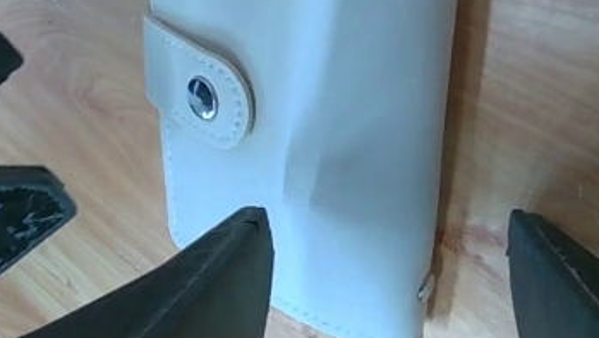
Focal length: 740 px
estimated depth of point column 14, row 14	10.2 in
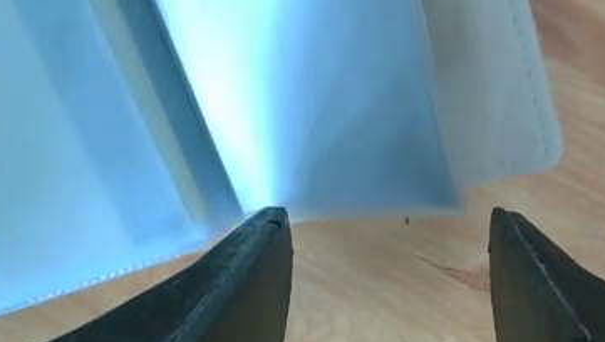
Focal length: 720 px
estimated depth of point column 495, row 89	6.5 in
